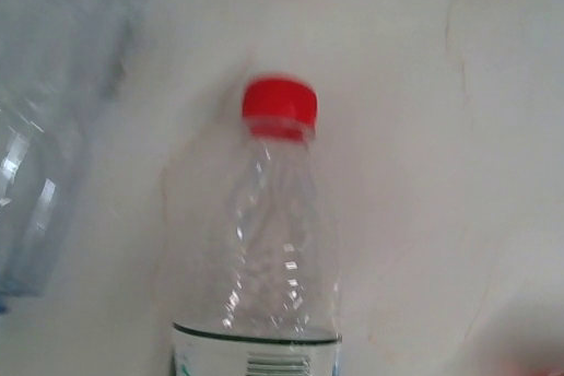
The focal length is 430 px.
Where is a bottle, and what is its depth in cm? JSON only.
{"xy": [257, 340], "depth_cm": 14.6}
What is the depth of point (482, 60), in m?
0.215
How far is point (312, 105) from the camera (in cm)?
17.6
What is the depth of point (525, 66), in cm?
21.4
